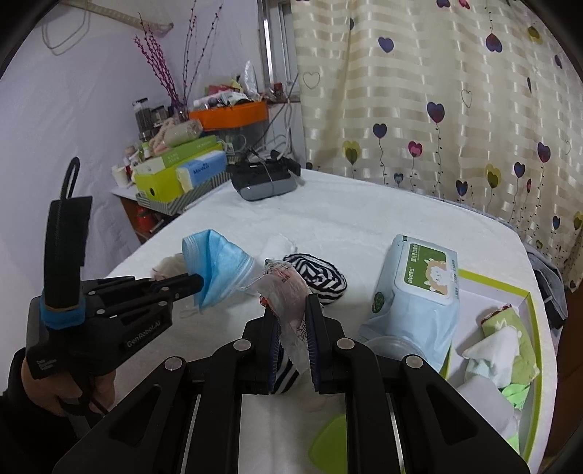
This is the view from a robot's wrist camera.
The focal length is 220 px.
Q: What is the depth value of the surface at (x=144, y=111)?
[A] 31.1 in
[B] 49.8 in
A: A
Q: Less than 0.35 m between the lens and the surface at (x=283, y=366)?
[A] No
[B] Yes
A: B
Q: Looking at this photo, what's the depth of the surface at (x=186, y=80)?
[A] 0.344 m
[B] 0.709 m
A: B
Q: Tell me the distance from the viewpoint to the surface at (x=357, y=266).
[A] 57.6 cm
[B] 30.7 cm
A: B
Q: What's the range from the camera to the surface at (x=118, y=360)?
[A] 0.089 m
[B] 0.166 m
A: A
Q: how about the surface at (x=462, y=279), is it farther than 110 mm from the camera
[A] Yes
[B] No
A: A
